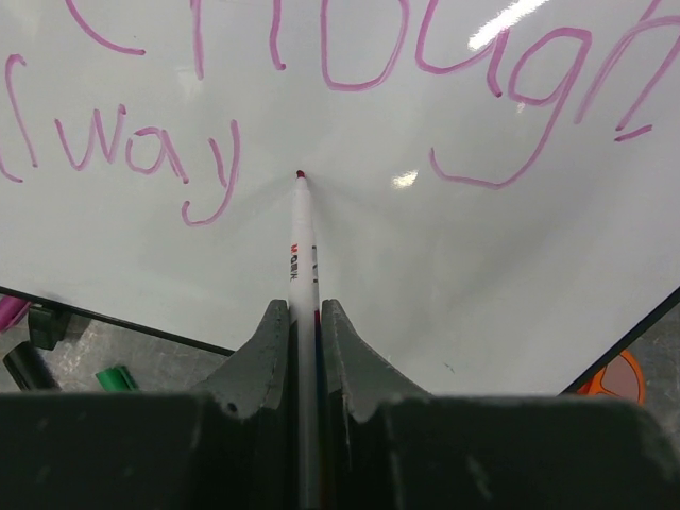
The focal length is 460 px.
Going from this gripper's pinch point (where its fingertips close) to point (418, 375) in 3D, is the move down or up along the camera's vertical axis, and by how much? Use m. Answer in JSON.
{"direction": "down", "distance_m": 0.050}

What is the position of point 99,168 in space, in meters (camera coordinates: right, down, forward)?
(-0.108, -0.039, 0.199)

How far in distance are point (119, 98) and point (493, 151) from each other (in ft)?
0.484

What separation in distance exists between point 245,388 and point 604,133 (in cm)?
15.6

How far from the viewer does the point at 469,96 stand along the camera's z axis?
0.165m

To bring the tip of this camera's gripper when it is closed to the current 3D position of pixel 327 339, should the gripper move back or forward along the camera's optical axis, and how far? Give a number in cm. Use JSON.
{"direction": "back", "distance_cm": 4.1}

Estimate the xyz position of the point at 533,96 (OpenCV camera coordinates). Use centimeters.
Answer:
(6.7, -5.5, 16.3)

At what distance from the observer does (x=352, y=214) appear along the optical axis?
200 millimetres

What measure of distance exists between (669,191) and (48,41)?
241mm

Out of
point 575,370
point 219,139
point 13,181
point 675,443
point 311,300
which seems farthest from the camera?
point 675,443

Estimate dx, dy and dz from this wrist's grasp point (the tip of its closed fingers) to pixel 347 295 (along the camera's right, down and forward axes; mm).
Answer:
(14, 3, 80)

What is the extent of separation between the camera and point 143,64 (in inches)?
6.64

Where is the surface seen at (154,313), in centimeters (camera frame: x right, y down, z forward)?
(-10.6, 3.4, 25.5)

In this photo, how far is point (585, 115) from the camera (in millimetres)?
165

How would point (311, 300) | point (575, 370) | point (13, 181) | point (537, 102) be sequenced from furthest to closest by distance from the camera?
1. point (575, 370)
2. point (13, 181)
3. point (537, 102)
4. point (311, 300)

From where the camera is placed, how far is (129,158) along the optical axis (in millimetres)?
195

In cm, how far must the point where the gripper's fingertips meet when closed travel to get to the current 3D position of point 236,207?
7.7

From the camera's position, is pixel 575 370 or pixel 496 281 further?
pixel 575 370

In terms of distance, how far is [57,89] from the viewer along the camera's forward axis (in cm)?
17.8

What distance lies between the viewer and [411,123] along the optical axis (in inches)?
6.82

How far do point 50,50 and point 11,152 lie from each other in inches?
2.29

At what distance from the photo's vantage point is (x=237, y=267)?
22.7cm

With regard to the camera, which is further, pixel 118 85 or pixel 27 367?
pixel 27 367

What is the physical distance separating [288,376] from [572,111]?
0.140m

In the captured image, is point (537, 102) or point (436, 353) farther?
point (436, 353)

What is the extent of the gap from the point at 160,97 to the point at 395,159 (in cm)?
9.5

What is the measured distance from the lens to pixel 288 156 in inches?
7.35
